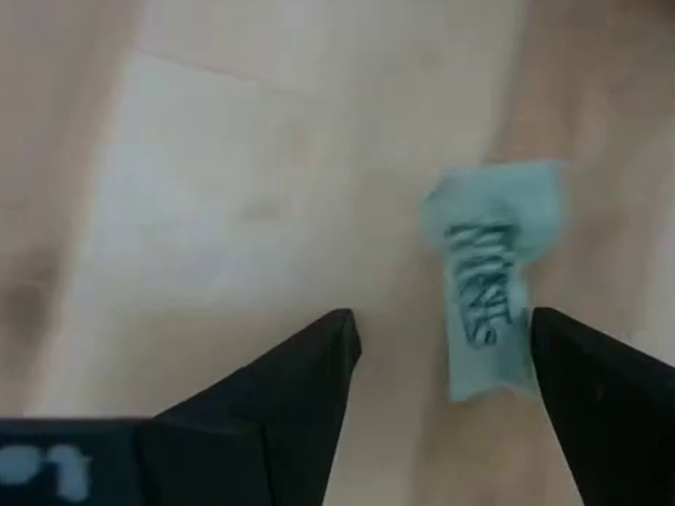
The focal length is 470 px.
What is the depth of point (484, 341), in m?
0.104
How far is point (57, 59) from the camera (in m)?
0.101
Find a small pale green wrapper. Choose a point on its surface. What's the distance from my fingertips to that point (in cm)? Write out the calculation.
Where the fingertips would meet: at (443, 331), depth ~ 11.0 cm
Small pale green wrapper: at (492, 279), depth ~ 10.3 cm
Ahead = object depth - fingertip depth = 10.3 - 11.0 = -0.7 cm
Right of the fingertips ~ 1.0 cm
Down from the fingertips ~ -1.2 cm
Total distance = sqrt(ahead**2 + right**2 + down**2) = sqrt((-0.7)**2 + 1.0**2 + (-1.2)**2) = 1.7 cm
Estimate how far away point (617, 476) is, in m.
0.072
